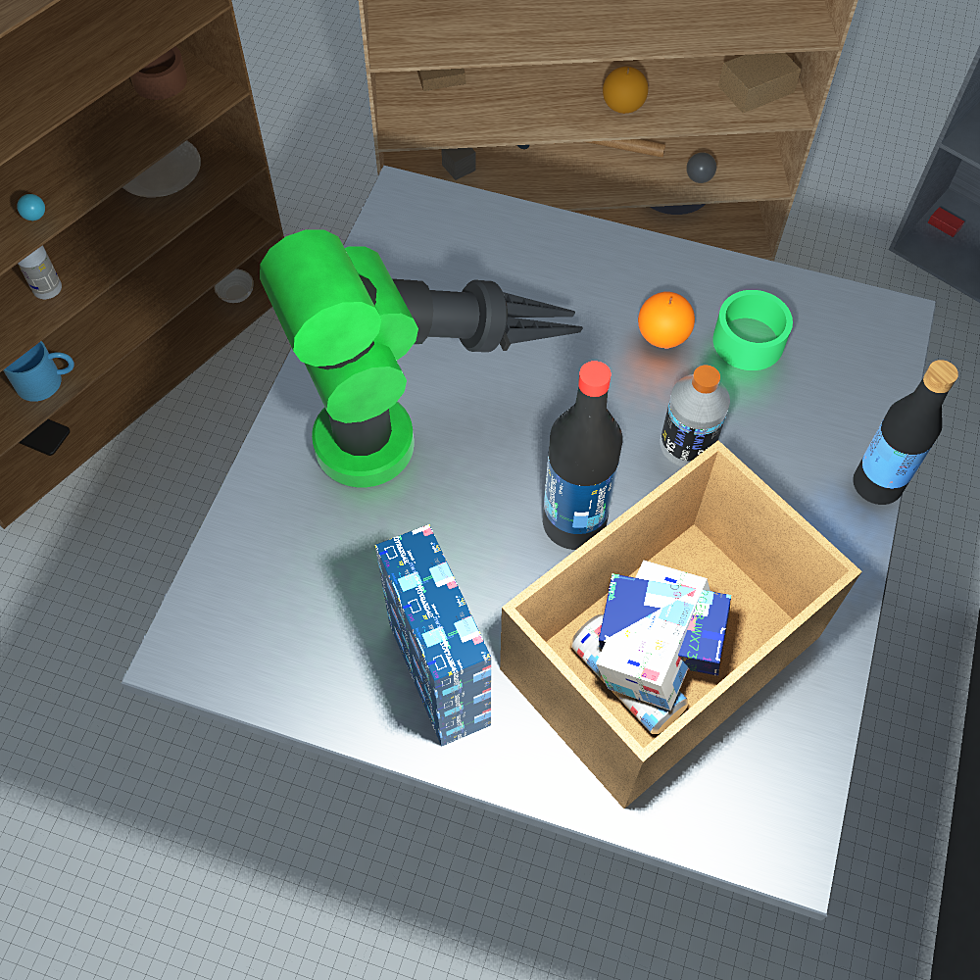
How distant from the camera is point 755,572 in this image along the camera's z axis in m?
1.326

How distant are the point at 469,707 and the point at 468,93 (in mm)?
1318

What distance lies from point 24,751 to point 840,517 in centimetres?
145.9

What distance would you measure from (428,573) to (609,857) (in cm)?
102.6

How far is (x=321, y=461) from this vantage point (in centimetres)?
138.8

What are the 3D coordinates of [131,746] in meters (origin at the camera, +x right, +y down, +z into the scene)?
(-0.629, 0.450, 2.053)

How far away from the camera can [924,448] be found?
128.6 cm

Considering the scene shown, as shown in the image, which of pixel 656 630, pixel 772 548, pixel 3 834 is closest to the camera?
pixel 656 630

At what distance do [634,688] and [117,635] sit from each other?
4.206 ft

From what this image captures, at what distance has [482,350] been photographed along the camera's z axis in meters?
1.338

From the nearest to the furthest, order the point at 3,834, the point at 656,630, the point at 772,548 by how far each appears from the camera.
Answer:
1. the point at 656,630
2. the point at 772,548
3. the point at 3,834

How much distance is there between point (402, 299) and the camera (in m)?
1.251

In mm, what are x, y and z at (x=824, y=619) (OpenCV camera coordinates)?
(353, 137, 1233)

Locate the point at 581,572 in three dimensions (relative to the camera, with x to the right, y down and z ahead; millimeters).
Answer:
(95, 86, 1210)

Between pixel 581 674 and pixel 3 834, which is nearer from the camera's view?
pixel 581 674

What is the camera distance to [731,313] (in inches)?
59.45

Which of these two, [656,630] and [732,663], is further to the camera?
[732,663]

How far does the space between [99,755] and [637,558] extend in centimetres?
118.5

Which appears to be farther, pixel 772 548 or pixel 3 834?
pixel 3 834

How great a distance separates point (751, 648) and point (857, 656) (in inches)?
4.68

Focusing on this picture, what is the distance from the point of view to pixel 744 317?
152.9cm

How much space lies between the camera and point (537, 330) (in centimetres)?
135.9

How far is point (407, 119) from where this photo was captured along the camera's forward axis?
2.077 metres
